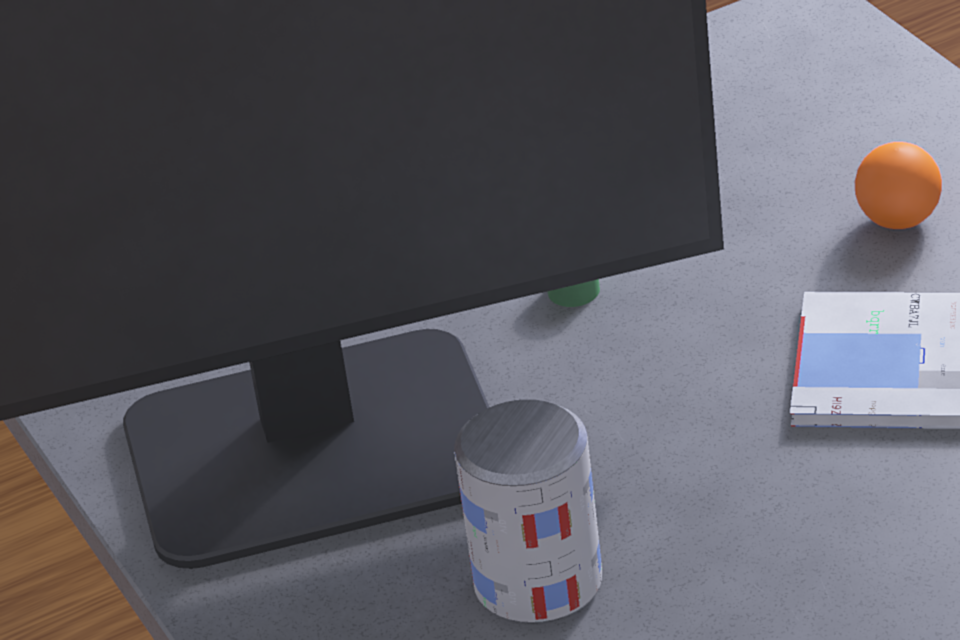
**Give me the direct distance from the ball located at x=898, y=185 to the can located at x=529, y=510.**
1.4 ft

**Depth-wise, the can located at x=529, y=510 or the ball located at x=898, y=185: which comes first?**
the can

**Now find how far point x=274, y=287 is from point x=82, y=70.**
0.6 ft

